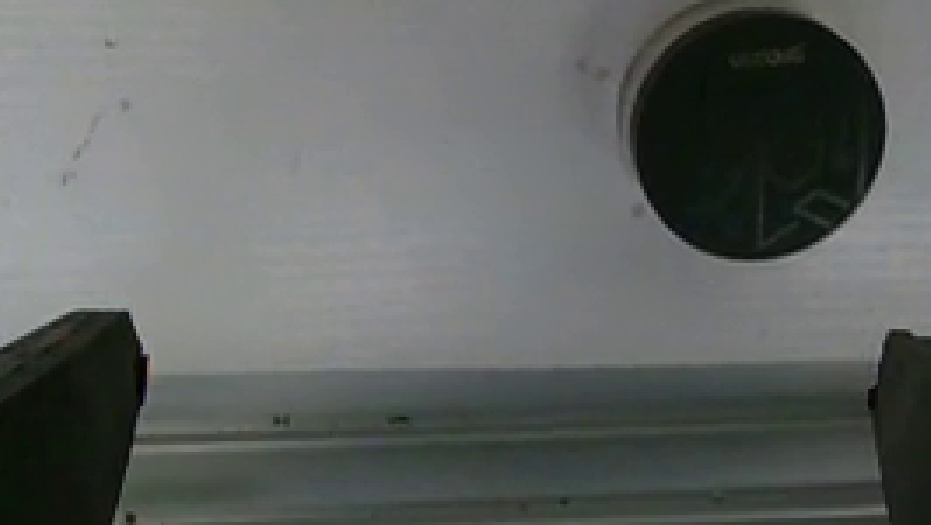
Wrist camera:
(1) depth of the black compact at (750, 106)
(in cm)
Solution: 32.6 cm
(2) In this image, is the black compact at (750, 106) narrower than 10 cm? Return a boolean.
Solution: true
